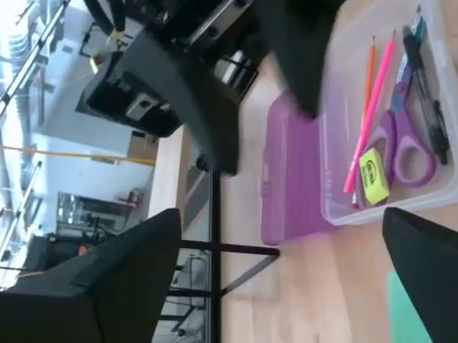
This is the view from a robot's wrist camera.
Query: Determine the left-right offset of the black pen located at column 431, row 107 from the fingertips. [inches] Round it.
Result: Looks like 5 inches right.
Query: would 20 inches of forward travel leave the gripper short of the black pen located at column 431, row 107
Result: no
